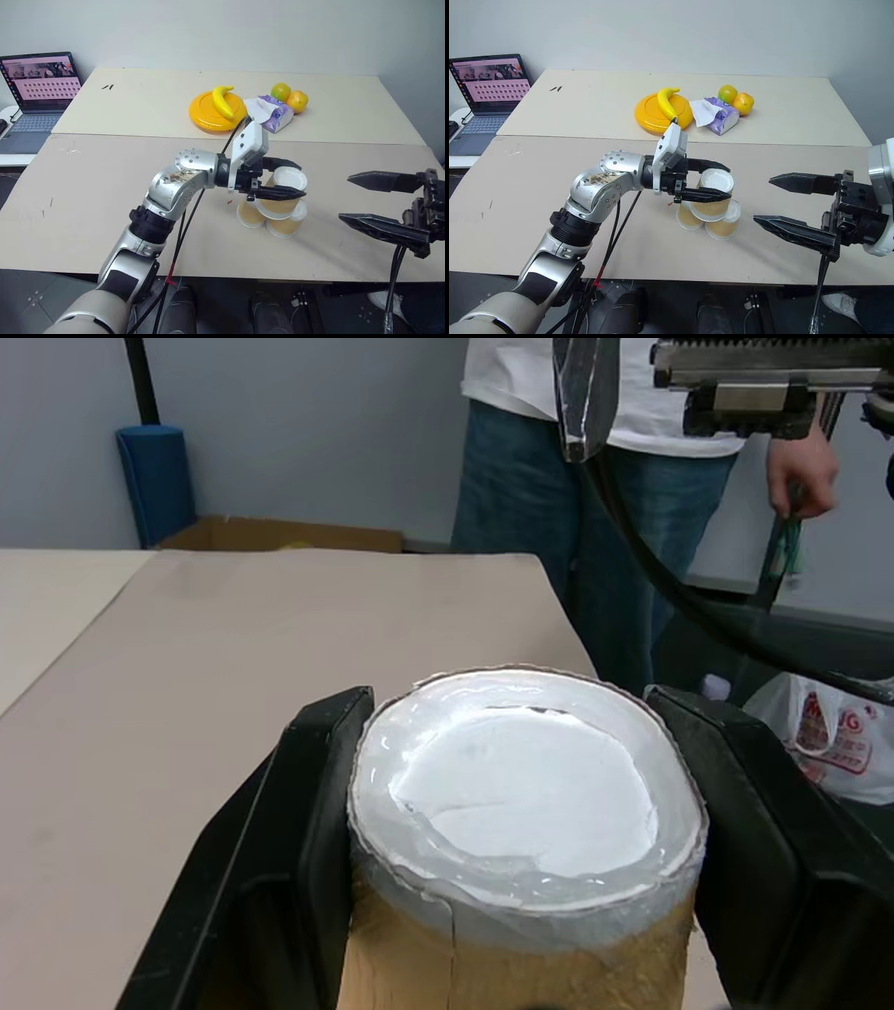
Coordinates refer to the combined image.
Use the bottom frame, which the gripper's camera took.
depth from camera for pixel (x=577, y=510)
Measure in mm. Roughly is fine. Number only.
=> 778
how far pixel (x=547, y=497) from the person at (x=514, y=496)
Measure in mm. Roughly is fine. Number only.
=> 42
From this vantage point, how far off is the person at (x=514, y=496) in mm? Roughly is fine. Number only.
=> 759
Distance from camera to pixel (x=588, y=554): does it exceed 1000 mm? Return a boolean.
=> false
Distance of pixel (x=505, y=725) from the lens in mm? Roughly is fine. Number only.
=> 88
